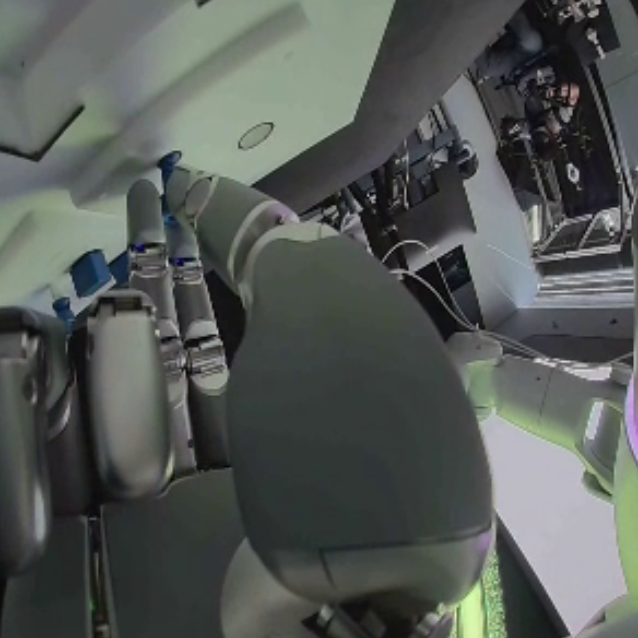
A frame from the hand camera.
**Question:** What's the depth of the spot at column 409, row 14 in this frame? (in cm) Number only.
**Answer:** 12.8

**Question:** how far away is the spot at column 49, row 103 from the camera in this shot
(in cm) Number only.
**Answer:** 3.6

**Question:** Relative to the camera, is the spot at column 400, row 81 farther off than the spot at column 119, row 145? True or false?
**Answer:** True.

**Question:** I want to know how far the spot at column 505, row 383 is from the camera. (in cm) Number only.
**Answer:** 44.7

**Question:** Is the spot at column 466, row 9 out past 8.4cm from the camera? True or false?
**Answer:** True.

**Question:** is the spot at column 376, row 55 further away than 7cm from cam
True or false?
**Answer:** True.

